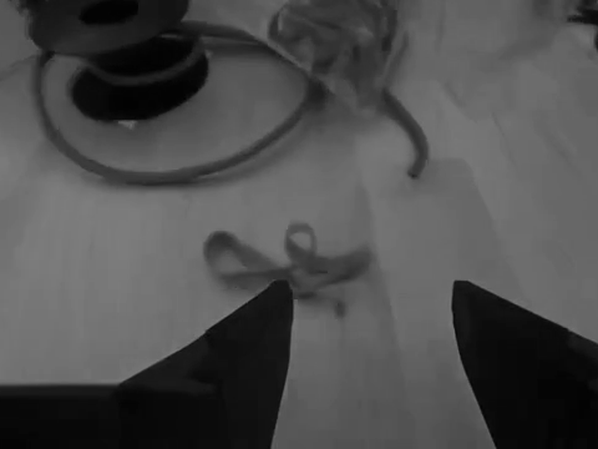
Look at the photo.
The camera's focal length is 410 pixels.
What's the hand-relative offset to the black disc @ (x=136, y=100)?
Travel 10.5 centimeters left, 4.8 centimeters up and 9.7 centimeters forward.

